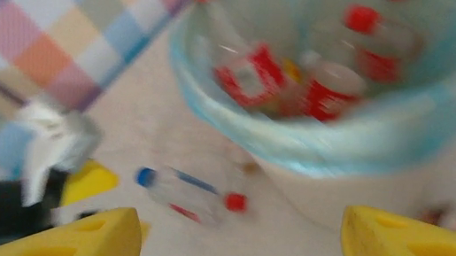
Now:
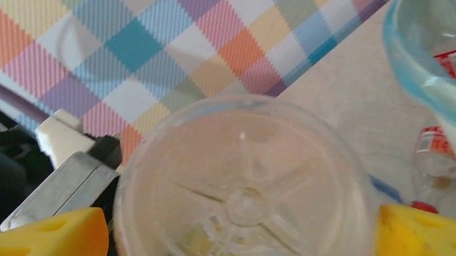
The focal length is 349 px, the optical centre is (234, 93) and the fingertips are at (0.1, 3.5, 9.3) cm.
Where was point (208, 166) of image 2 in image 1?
out of view
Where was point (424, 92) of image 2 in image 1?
[206, 114]
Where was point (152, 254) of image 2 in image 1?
out of view
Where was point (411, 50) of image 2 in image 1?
[195, 74]
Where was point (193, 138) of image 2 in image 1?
out of view
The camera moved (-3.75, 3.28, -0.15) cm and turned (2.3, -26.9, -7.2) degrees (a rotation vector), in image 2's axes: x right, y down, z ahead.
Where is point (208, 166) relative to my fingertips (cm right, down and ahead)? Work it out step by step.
Match in image 1: out of view, so can't triangulate
Estimated depth: about 9.8 cm
Right of the camera = (x - centre x) * depth / focal length = (208 - 234) * 9.8 / 349 = -0.7 cm
Down from the camera = (y - centre y) * depth / focal length = (166 - 93) * 9.8 / 349 = 2.0 cm
From the fingertips = (right, down, depth) - fingertips = (-0.7, 2.0, 9.8) - (0.1, 3.5, 9.3) = (-0.8, -1.5, 0.5) cm
Between the fingers? maybe
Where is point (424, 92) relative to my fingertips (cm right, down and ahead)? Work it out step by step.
Match in image 1: (206, 114)
Lens distortion: small
Corrected for the turn = (206, 114) rotated by (-2.3, 26.9, 7.2) degrees = (373, 138)
Parallax in x = 373 - 424 = -51 px
Pixels from centre = 373 - 234 = 139 px
Depth = (focal length * move right - pixels from centre * move ahead) / parallax = (349 * (-3.75) - 139 * (-0.15)) / (-51) = (-1308.75 - (-20.85)) / (-51) = -1287.9 / (-51) = 25.3 cm
Right of the camera = (x - centre x) * depth / focal length = (424 - 234) * 25.3 / 349 = 13.8 cm
Down from the camera = (y - centre y) * depth / focal length = (92 - 93) * 25.3 / 349 = -0.1 cm
From the fingertips = (right, down, depth) - fingertips = (13.8, -0.1, 25.3) - (0.1, 3.5, 9.3) = (13.7, -3.6, 16.0) cm
Between the fingers? no
